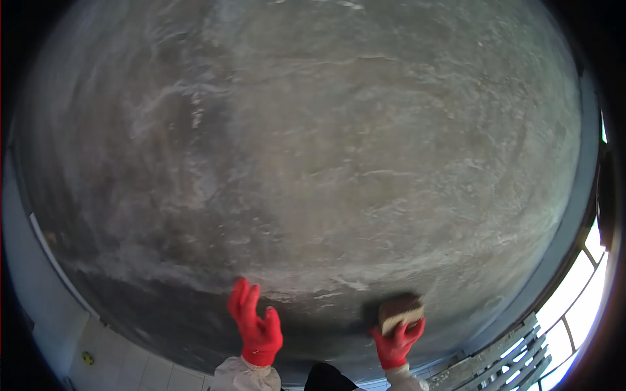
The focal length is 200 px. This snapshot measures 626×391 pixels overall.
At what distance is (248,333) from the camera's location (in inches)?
10.30

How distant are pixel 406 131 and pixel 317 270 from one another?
0.241 metres

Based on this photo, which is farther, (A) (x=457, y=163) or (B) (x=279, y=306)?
(B) (x=279, y=306)

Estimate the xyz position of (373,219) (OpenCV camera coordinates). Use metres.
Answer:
(0.088, 0.024, 0.261)

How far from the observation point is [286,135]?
20.5 cm

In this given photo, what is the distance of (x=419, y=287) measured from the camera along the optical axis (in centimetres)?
34.7

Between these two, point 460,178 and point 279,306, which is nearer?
point 460,178

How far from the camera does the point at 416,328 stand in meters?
0.348

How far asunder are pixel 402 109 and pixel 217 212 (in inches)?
10.46

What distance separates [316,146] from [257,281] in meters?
0.246

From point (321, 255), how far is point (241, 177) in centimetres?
16.2

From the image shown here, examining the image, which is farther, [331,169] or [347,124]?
[331,169]

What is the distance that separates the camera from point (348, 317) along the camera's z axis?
15.47 inches

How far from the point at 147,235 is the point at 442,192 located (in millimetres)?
493

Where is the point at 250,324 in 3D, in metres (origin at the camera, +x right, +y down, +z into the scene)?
(-0.089, 0.191, 0.259)

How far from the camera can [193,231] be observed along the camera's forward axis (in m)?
0.271

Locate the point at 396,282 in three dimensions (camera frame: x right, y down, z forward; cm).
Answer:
(17.0, 15.7, 33.6)

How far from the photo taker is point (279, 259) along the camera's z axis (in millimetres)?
298

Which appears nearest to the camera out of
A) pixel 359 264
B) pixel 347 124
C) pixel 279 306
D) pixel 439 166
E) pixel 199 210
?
pixel 347 124

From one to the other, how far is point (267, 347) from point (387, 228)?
276 mm

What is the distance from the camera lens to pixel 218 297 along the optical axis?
0.356 meters

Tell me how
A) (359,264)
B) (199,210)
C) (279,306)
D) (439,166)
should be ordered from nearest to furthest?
1. (439,166)
2. (199,210)
3. (359,264)
4. (279,306)

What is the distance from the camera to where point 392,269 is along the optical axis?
31.4 cm
